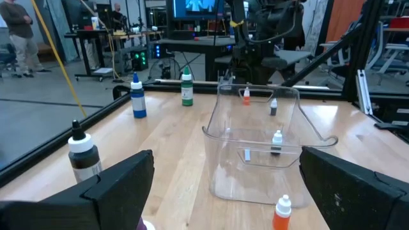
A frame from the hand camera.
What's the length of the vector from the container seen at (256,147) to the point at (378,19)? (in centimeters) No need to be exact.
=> roughly 61 centimeters
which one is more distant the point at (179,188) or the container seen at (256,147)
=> the point at (179,188)
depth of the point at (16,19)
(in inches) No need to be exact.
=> roughly 131 inches
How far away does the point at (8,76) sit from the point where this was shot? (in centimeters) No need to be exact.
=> roughly 404 centimeters
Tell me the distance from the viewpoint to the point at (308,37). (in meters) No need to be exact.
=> roughly 4.36 meters
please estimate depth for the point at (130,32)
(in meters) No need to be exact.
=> roughly 3.73 meters
